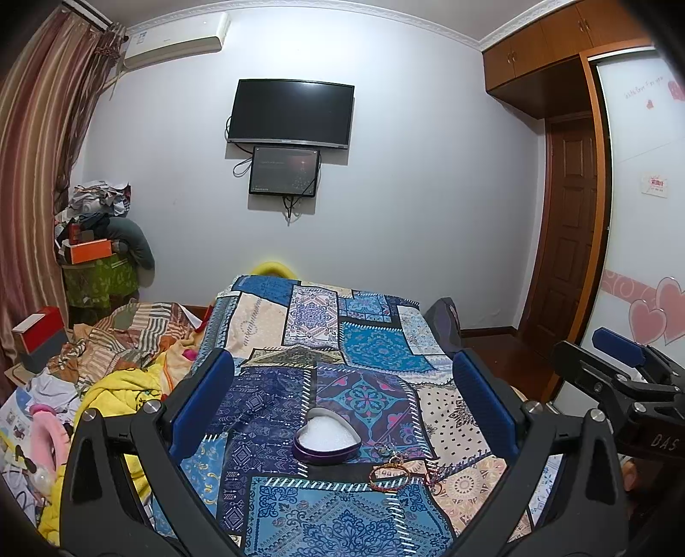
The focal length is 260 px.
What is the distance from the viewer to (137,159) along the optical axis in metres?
1.278

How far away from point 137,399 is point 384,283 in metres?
1.589

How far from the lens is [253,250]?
1.597 metres

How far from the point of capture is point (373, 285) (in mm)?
1780

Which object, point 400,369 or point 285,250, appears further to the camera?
point 285,250

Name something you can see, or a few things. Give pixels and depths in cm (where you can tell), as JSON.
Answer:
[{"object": "patchwork bedspread", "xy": [325, 338], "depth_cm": 80.0}, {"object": "red box", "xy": [36, 338]}, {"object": "purple heart-shaped tin", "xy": [326, 441], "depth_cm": 33.8}, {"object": "red-brown beaded bracelet", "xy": [388, 471]}]

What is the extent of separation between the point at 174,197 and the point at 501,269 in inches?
99.16

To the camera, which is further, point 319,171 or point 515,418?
point 319,171

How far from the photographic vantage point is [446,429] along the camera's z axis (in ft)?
1.306

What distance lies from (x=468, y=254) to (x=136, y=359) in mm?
2070

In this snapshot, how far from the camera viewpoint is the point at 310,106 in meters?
1.337

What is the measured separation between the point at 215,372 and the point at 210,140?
5.733 ft

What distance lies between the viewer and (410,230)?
1712 mm

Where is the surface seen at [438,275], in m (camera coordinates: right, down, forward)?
(0.688, -0.004, 1.835)

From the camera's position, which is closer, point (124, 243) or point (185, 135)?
point (124, 243)

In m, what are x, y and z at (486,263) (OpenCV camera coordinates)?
(1.138, -0.099, 1.878)

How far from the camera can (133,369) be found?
1.458 ft

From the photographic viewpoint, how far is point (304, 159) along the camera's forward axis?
142.0 cm
